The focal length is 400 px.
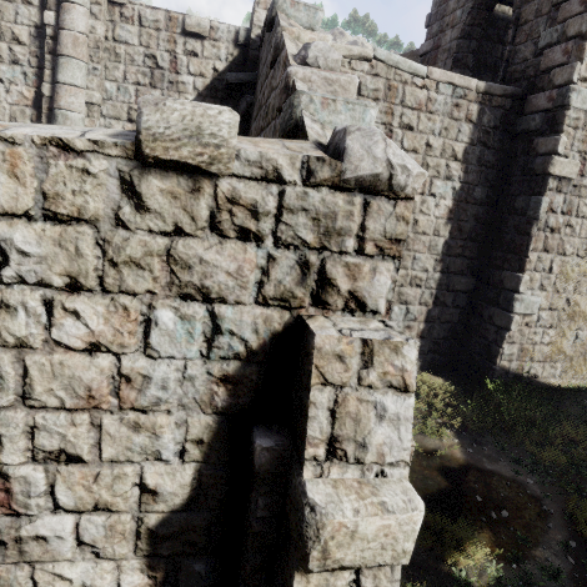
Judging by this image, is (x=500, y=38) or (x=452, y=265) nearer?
(x=452, y=265)

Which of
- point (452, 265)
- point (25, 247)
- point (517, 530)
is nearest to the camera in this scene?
point (25, 247)

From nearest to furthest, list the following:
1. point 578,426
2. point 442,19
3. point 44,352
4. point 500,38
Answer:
point 44,352, point 578,426, point 442,19, point 500,38

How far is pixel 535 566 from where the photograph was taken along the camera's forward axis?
5430mm

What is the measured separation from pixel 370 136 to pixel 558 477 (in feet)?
23.5

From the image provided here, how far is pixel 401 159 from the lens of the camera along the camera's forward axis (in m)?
3.03

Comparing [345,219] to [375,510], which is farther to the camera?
[345,219]

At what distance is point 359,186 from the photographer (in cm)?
303

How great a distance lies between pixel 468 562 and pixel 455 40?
12437 mm

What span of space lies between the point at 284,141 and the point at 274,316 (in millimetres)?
1449

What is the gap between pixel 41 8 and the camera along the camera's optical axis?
10.0 meters

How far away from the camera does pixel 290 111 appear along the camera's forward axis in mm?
4012

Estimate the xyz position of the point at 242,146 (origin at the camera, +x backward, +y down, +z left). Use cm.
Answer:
(-294, -108, 37)

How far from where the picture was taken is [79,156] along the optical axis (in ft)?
8.71

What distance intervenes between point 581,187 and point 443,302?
3.65m

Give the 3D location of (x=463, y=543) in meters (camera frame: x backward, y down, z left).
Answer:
(-5.46, 3.42, -2.32)

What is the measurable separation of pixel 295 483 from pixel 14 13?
12983mm

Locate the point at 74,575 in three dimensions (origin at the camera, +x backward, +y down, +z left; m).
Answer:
(-3.40, 2.42, 1.89)

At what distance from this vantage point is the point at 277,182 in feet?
9.59

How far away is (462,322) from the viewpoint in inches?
396

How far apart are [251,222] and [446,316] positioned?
8.09m

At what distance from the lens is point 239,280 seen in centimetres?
305

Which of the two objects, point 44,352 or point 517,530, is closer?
point 44,352
